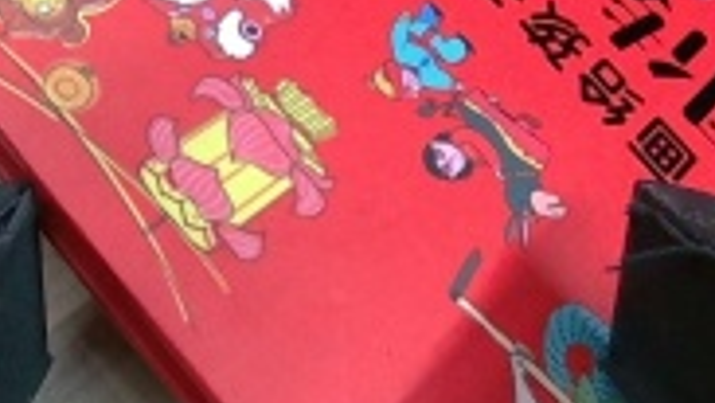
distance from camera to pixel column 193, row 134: 9 centimetres
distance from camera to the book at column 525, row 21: 13 centimetres
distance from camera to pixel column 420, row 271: 10 centimetres
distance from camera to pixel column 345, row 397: 9 centimetres
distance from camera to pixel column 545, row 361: 10 centimetres
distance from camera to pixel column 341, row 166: 10 centimetres
